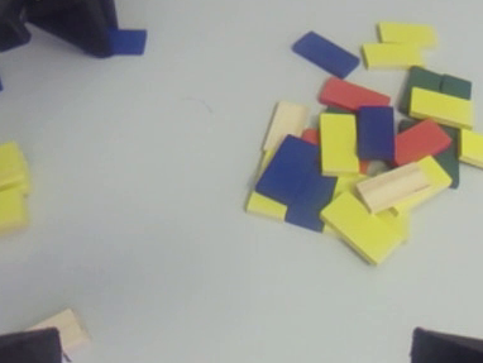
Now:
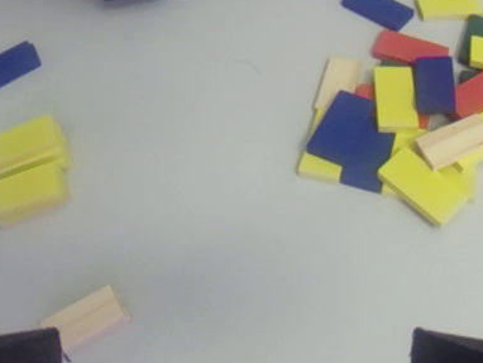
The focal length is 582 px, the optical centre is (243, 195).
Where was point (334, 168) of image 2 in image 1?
[280, 208]
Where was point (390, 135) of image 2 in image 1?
[332, 179]
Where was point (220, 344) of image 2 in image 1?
out of view
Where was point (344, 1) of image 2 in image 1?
[294, 47]
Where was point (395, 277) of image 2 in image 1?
[334, 309]
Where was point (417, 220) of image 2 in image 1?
[355, 259]
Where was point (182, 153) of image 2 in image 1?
[139, 186]
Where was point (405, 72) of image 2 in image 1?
[349, 119]
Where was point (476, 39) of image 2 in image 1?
[416, 90]
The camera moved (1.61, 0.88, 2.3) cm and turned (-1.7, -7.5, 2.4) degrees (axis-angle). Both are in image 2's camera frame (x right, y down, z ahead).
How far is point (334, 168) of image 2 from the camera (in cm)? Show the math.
Same point in image 1: (280, 208)
Lens distortion: small
With the camera's turn undone = (280, 208) rotated by (1.7, 7.5, -2.4) degrees = (358, 188)
Disparity in x = 358 − 334 = 24 px
Pixels from centre = 358 − 243 = 115 px
Depth = (focal length × move right − pixels from centre × move ahead) / disparity = (582 × 1.61 − 115 × 2.3) / 24 = (937.02 − 264.5) / 24 = 672.52 / 24 = 28.0 cm
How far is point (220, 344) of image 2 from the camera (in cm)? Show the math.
Same point in image 1: out of view, so can't triangulate
Depth by eye ≈ 25.3 cm
